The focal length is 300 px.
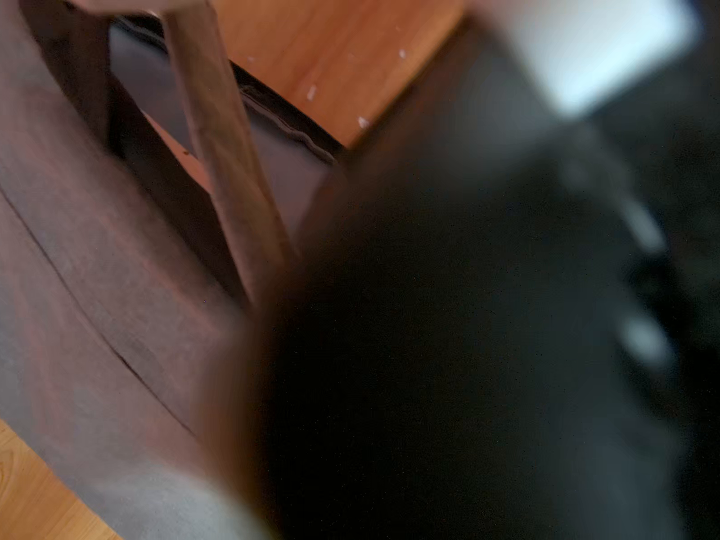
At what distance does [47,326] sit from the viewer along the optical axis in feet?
0.358

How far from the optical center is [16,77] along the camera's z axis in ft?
0.317

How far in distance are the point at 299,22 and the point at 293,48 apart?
0.017 m

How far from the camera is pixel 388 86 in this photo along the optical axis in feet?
0.690

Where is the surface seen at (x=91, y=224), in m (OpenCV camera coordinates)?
(-0.092, -0.015, 0.101)

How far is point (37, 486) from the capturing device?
273 mm

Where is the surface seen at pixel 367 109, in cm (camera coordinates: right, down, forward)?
(0.5, -10.8, 21.3)

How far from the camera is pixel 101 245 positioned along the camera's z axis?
101mm

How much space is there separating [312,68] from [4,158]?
0.177 m

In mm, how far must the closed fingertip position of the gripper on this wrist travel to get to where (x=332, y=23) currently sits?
242

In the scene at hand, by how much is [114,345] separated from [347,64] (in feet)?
0.688

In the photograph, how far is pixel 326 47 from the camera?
213 millimetres

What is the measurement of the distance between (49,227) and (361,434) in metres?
0.124

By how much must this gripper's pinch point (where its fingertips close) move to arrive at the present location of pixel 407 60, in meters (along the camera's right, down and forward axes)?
(0.035, -0.184, 0.111)

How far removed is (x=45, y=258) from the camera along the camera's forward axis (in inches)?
4.13

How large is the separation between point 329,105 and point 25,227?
178 mm

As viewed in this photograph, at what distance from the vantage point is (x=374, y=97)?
21.2 centimetres

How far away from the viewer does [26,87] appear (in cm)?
9.7

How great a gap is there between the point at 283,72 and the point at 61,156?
6.36 inches

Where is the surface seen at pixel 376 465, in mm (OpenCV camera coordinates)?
(4, 43, 73)
